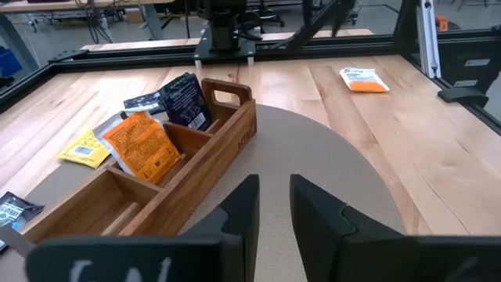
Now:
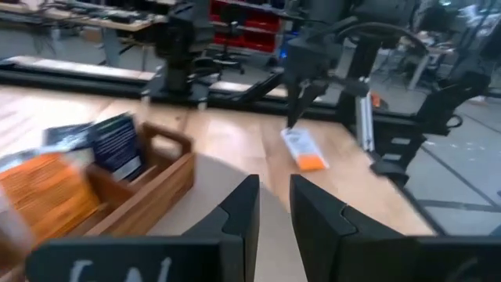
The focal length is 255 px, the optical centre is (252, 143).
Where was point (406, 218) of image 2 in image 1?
[487, 142]
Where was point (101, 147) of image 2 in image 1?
[174, 104]
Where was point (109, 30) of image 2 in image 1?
[148, 7]
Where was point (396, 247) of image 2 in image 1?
on the gripper
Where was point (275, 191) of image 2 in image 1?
[335, 128]
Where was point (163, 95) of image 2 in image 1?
[212, 56]
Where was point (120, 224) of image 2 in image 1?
[202, 164]
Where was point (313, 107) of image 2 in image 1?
[365, 43]
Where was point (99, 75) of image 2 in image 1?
[154, 48]
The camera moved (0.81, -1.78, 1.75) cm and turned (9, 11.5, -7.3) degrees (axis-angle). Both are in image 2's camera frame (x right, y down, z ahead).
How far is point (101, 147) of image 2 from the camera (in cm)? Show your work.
In image 1: (174, 104)
Lens distortion: small
Corrected for the turn = (174, 104) rotated by (-9, -11.5, 7.3) degrees = (119, 129)
Shift in x = 119 - 101 = 18 px
Pixels from centre = 119 - 252 = -133 px
Depth = (focal length · move right - pixels from centre · move ahead) / shift = (255 · 0.81 - (-133) · 1.75) / 18 = (206.55 - (-232.75)) / 18 = 439.3 / 18 = 24.4 cm
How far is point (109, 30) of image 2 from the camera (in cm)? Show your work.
In image 1: (148, 7)
Lens distortion: small
Corrected for the turn = (148, 7) rotated by (-9, -11.5, 7.3) degrees = (110, 29)
Shift in x = 110 - 109 = 1 px, too small to triangulate
Depth ≈ 183.3 cm
